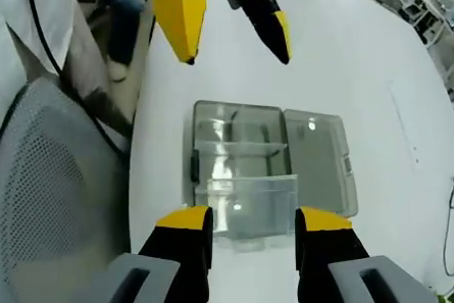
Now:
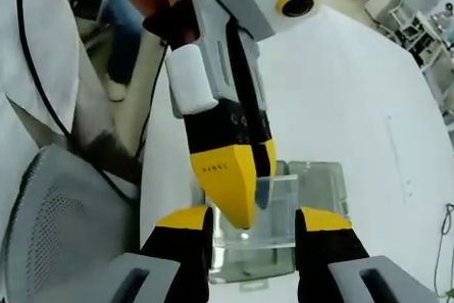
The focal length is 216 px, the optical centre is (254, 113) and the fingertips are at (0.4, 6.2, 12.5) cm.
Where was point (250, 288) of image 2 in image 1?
[247, 248]
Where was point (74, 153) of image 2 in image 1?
[64, 92]
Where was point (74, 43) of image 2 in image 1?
out of view
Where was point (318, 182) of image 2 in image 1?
[318, 135]
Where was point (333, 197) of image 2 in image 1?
[334, 152]
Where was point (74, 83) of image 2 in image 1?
[68, 30]
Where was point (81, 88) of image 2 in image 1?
[74, 38]
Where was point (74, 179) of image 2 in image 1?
[61, 115]
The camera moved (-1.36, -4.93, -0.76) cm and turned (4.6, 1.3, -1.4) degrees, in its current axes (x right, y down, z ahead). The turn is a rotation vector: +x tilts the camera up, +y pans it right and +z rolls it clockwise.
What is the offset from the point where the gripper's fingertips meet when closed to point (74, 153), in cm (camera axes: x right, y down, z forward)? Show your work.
In image 1: (64, 92)
Lens distortion: too large to triangulate
Depth by eye ≈ 14.2 cm
Right of the camera ≈ -16.2 cm
Down from the camera ≈ 3.6 cm
From the fingertips = (right, down, depth) - fingertips = (-16.2, 3.6, 14.2) - (0.4, 6.2, 12.5) = (-16.6, -2.6, 1.7) cm
Is that point where the fingertips would close? no
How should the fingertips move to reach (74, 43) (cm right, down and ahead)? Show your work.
In image 1: out of view, so can't triangulate
Depth by eye ≈ 16.6 cm
Right of the camera ≈ -19.7 cm
Down from the camera ≈ -7.6 cm
From the fingertips = (right, down, depth) - fingertips = (-19.7, -7.6, 16.6) - (0.4, 6.2, 12.5) = (-20.1, -13.8, 4.1) cm
Is that point where the fingertips would close? no
